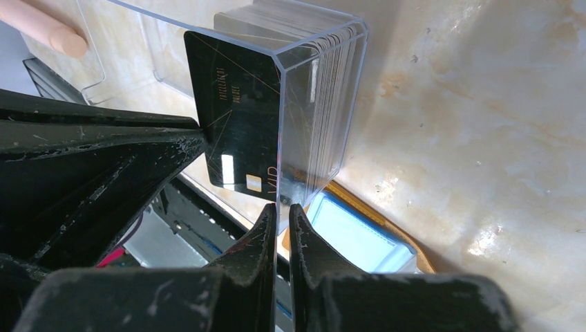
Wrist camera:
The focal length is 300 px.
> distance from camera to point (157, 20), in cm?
Roughly 22.6 centimeters
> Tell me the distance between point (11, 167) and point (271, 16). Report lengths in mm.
Roughly 108 millimeters
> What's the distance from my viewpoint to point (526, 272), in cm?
Roughly 14.4 centimeters
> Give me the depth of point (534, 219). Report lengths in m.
Roughly 0.129 meters
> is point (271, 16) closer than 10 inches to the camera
Yes
